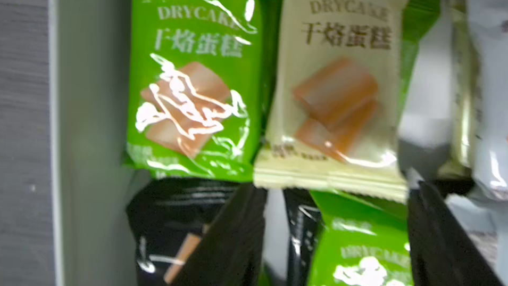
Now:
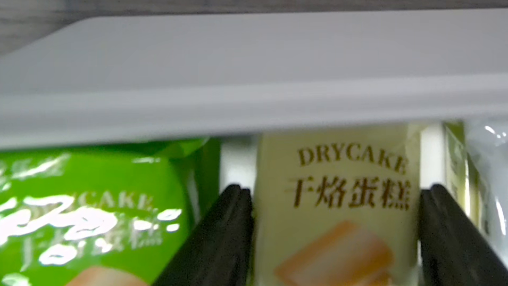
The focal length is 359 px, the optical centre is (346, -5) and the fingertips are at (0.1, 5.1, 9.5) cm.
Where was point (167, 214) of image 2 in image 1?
[247, 37]
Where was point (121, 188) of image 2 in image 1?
[221, 9]
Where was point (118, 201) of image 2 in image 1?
[218, 18]
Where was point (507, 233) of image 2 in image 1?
[495, 97]
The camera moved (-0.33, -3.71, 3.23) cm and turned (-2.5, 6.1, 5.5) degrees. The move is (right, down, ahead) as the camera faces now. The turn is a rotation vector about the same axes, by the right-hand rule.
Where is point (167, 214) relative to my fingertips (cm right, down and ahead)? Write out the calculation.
In image 1: (247, 37)
Lens distortion: small
Without the rotation = (247, 37) rotated by (2.5, -6.1, -5.5) degrees = (209, 34)
Shift in y = 34 - 214 = -180 px
Pixels from centre = 34 - (-5) = 39 px
Depth = (focal length · move down - pixels from centre · move ahead) / shift = (359 · (-3.71) - 39 · 3.23) / (-180) = (-1331.89 - 125.97) / (-180) = -1457.86 / (-180) = 8.1 cm
Right of the camera ≈ -4.1 cm
Down from the camera ≈ 4.6 cm
Offset = (right, down, depth) - fingertips = (-4.1, 4.6, 8.1) - (0.1, 5.1, 9.5) = (-4.2, -0.5, -1.4) cm
Between the fingers? maybe
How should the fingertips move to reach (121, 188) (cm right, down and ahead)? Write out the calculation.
In image 1: (221, 9)
Lens distortion: small
Without the rotation = (221, 9) rotated by (2.5, -6.1, -5.5) degrees = (178, 8)
Shift in y = 8 - 188 = -180 px
Pixels from centre = 8 - (-5) = 13 px
Depth = (focal length · move down - pixels from centre · move ahead) / shift = (359 · (-3.71) - 13 · 3.23) / (-180) = (-1331.89 - 41.99) / (-180) = -1373.88 / (-180) = 7.6 cm
Right of the camera ≈ -4.8 cm
Down from the camera ≈ 3.8 cm
Offset = (right, down, depth) - fingertips = (-4.8, 3.8, 7.6) - (0.1, 5.1, 9.5) = (-4.9, -1.3, -1.9) cm
Between the fingers? no
